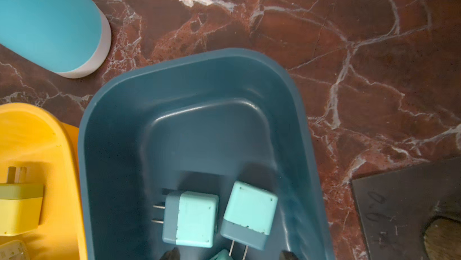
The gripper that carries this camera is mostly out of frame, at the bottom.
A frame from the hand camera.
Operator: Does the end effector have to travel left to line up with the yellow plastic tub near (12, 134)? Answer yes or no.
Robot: yes
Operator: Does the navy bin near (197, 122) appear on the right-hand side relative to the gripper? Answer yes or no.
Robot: no
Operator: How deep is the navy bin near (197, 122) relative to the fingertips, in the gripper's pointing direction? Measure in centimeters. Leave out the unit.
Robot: 12.4
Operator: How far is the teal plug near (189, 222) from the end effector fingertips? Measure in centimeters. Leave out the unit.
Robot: 7.9
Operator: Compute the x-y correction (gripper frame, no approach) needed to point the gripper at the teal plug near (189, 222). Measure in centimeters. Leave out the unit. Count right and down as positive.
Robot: (-3.4, 3.9)
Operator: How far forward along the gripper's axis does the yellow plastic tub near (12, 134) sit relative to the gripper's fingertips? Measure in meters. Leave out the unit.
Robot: 0.104
